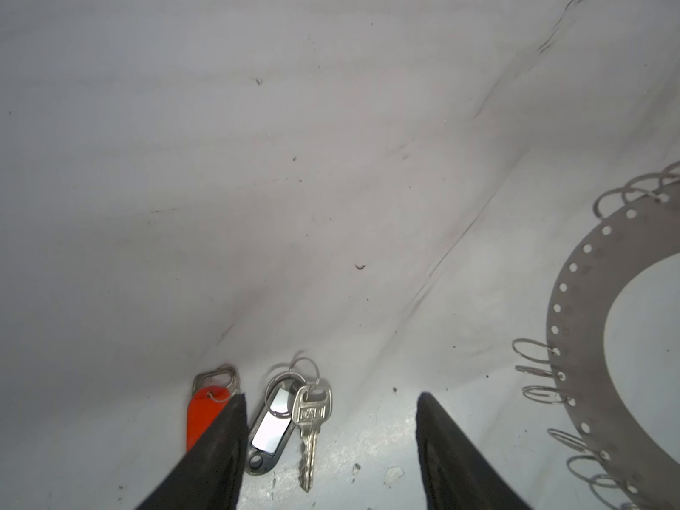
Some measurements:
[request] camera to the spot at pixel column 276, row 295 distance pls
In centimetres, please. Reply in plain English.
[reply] From the viewpoint of this photo, the spot at pixel column 276, row 295 is 17.0 cm away.
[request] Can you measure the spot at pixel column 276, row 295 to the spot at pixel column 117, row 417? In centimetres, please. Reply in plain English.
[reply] Going straight from the spot at pixel column 276, row 295 to the spot at pixel column 117, row 417 covers 9.5 cm.
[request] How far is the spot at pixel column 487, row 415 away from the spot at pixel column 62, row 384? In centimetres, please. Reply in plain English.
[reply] A straight line from the spot at pixel column 487, row 415 to the spot at pixel column 62, row 384 would be 24.7 cm long.
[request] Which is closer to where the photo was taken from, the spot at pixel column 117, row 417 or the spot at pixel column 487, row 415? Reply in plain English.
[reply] Looking at the spot at pixel column 117, row 417 and the spot at pixel column 487, row 415, what sits nearer the lens is the spot at pixel column 117, row 417.
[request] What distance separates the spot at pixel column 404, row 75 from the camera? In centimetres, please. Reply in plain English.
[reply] The spot at pixel column 404, row 75 has a depth from the camera of 21.4 cm.
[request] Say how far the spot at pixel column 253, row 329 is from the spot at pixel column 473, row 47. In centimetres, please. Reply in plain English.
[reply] The direct distance between the spot at pixel column 253, row 329 and the spot at pixel column 473, row 47 works out to 26.7 cm.
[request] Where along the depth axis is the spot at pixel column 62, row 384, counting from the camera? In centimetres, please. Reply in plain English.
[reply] The camera is separated from the spot at pixel column 62, row 384 by 13.7 cm.
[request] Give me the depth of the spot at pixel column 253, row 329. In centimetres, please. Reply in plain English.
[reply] From where the picture was taken, the spot at pixel column 253, row 329 is about 16.4 cm away.
